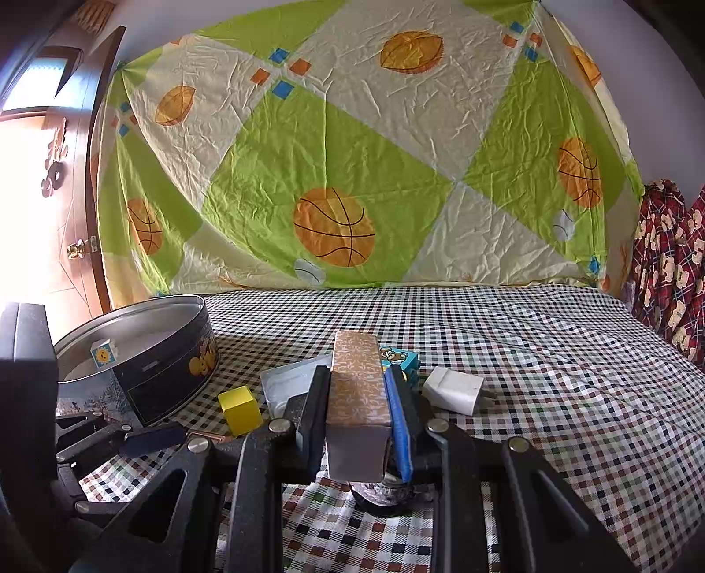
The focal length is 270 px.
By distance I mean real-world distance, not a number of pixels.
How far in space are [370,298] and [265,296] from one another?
0.222 m

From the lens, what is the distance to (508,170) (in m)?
0.417

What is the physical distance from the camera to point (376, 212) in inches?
18.91

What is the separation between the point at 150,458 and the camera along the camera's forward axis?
0.145 m

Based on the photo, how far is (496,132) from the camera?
39.4 centimetres

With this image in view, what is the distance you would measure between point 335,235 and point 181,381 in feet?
1.240

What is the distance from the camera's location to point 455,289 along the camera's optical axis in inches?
19.85

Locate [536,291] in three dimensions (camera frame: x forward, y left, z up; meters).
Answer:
(0.441, -0.351, 0.024)

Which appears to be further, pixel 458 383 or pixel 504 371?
pixel 504 371

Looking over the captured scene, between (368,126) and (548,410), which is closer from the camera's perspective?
(548,410)

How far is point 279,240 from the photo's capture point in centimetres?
52.3

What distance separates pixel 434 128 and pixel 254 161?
353mm

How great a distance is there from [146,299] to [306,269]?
529 millimetres

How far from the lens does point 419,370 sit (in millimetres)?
269

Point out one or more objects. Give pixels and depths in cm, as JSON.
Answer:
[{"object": "long brown patterned box", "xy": [356, 384], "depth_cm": 11.1}, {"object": "white charger", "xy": [453, 390], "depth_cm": 20.0}]

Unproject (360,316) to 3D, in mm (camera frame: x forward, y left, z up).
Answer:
(423, -8, -20)

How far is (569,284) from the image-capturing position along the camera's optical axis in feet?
1.481

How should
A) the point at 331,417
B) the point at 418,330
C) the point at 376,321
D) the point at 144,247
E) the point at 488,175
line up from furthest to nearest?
the point at 144,247
the point at 488,175
the point at 376,321
the point at 418,330
the point at 331,417
